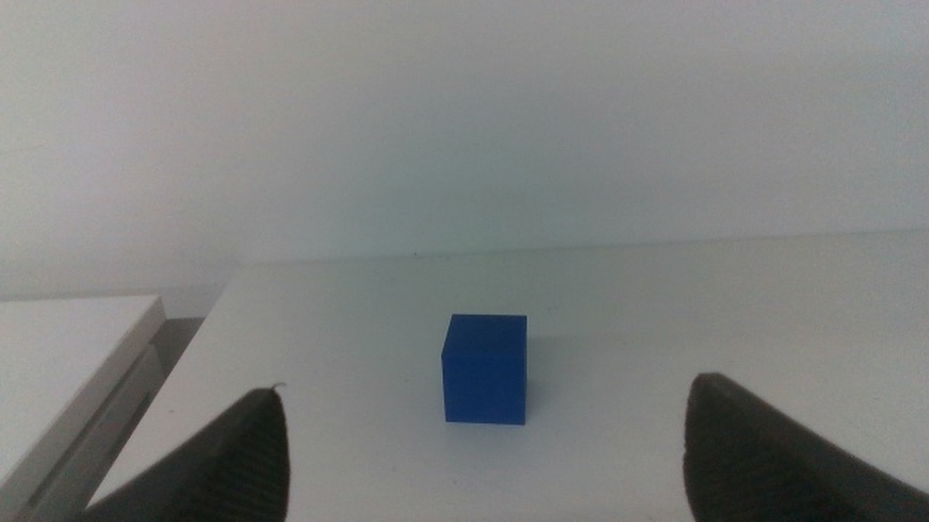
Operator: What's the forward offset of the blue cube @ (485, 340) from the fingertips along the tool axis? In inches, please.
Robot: Roughly 10.3 inches
